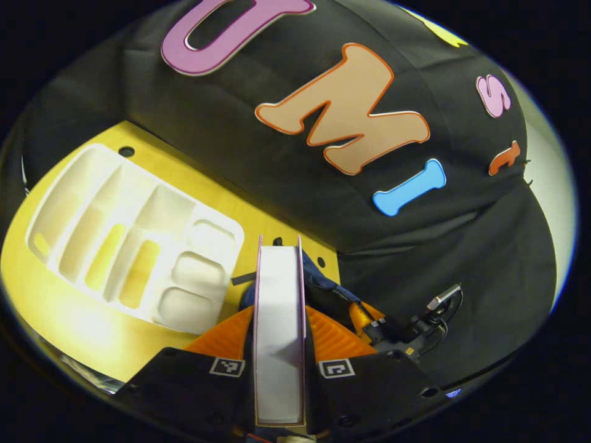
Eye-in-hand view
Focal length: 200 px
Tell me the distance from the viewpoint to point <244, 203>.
27 inches
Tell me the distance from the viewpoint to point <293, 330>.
4 inches
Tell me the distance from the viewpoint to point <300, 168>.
20 inches
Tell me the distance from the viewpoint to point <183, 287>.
10 inches
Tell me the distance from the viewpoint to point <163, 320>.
8 inches
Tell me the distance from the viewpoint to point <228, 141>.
17 inches
